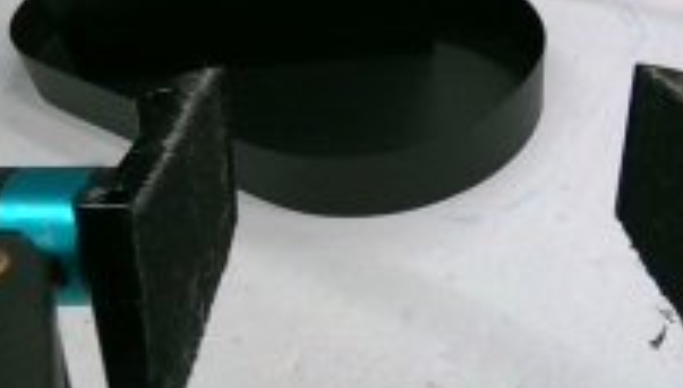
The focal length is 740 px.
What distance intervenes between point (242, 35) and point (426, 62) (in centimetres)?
9.1

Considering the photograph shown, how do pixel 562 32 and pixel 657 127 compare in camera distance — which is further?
pixel 562 32

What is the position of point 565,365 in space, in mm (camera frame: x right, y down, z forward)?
(68, 52, 223)

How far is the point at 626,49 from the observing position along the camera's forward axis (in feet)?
1.112

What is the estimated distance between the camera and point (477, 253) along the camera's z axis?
0.856ft

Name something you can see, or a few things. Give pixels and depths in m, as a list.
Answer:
- oval tray [467,154]: 0.275 m

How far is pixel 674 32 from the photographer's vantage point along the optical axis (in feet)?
1.128

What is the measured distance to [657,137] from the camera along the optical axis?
0.099 m

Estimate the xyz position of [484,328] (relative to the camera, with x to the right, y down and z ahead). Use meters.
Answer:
(0.046, 0.043, 0.237)

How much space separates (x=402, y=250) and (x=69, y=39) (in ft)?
0.708

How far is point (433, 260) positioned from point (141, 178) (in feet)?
0.629

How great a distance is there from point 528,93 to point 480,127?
0.096 feet

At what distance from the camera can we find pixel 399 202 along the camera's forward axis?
27.9 cm

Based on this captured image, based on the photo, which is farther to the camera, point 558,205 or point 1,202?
point 558,205

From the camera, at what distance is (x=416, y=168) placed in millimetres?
269

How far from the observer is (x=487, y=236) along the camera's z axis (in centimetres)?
26.7

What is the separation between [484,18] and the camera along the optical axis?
356 mm

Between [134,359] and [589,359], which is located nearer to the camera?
[134,359]
